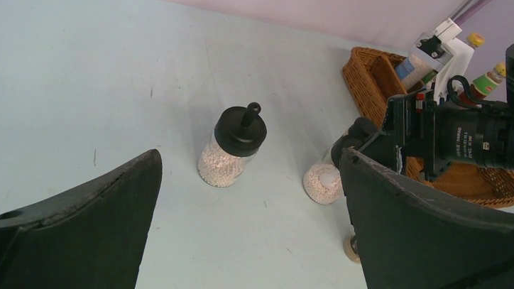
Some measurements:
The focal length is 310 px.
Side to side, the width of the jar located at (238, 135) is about six centimetres.
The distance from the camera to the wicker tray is sixty-six centimetres.
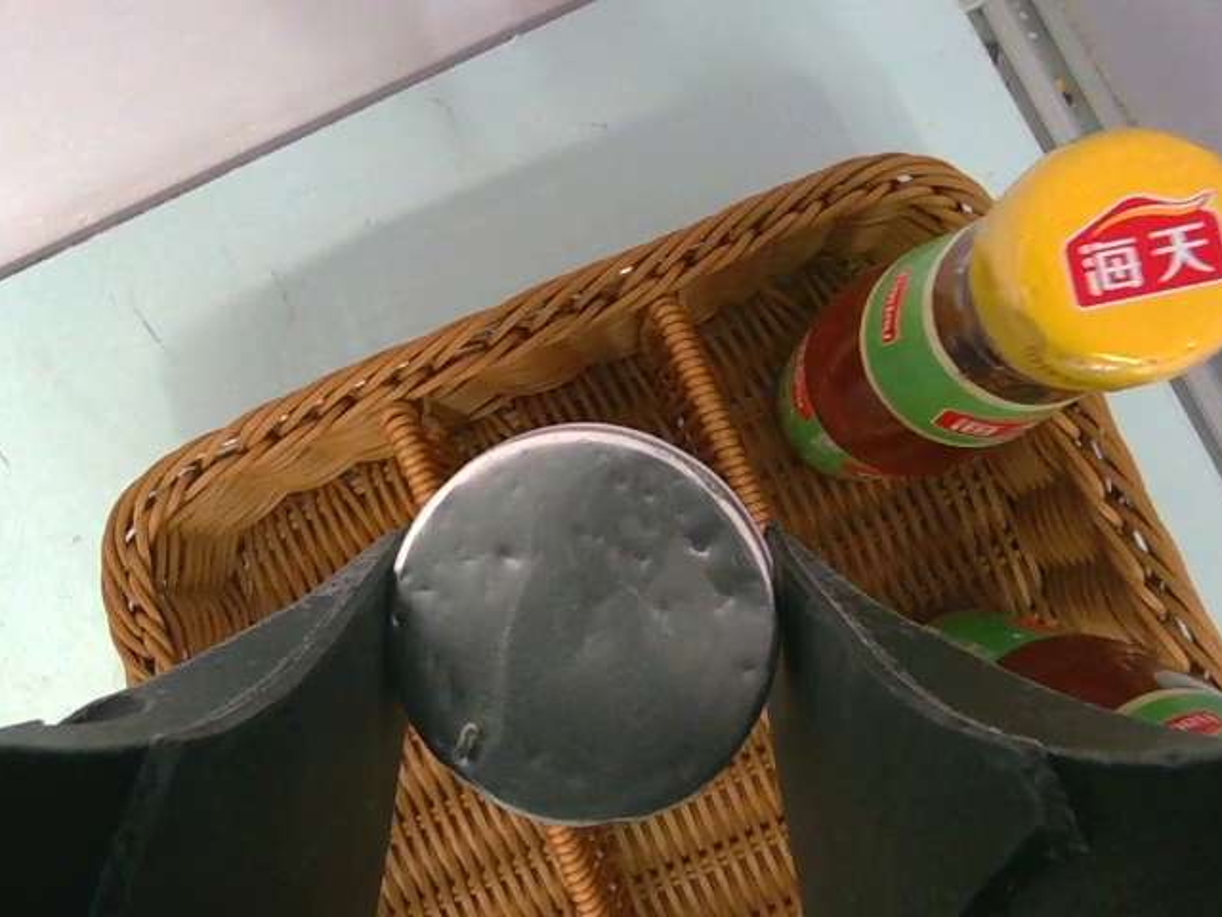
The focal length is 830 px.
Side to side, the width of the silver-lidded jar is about five centimetres.
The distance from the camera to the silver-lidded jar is eleven centimetres.
